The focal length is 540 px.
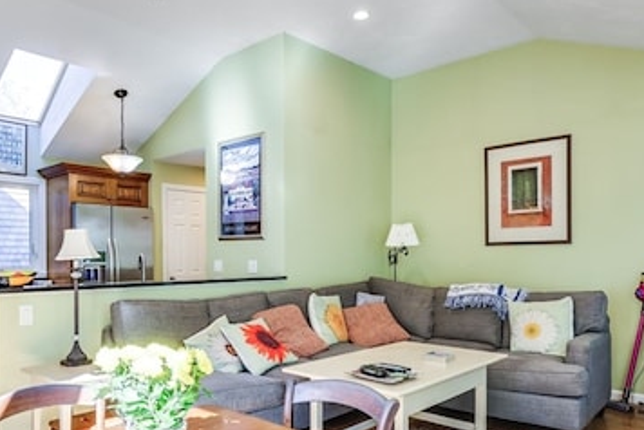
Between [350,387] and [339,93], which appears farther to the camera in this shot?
[339,93]

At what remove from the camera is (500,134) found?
201 inches

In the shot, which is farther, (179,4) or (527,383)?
(179,4)

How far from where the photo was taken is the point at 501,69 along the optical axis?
202 inches

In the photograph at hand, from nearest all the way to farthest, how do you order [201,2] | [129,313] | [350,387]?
[350,387] → [129,313] → [201,2]

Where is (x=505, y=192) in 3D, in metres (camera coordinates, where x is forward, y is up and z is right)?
(5.03, 0.18, 1.63)

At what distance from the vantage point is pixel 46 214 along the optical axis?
19.9ft

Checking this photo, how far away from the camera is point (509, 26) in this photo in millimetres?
4663

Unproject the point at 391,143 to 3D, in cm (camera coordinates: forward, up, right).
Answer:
(583, 73, 71)

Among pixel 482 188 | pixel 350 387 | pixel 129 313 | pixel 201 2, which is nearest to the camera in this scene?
pixel 350 387

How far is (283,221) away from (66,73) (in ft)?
9.76

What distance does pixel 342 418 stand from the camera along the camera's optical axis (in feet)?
12.7

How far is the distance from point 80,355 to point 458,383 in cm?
223

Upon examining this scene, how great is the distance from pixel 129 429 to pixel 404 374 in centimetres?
192

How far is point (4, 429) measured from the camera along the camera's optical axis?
2.98m

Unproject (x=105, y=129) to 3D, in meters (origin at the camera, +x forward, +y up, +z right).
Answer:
(5.96, 0.94, -2.40)

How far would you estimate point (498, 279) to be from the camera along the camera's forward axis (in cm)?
502

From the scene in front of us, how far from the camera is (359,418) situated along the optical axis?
393cm

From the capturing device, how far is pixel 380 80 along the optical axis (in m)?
5.75

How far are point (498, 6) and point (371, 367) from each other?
2938 mm

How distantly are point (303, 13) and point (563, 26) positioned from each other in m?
1.92

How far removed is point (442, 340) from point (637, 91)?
243 centimetres

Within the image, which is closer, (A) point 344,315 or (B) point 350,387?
(B) point 350,387
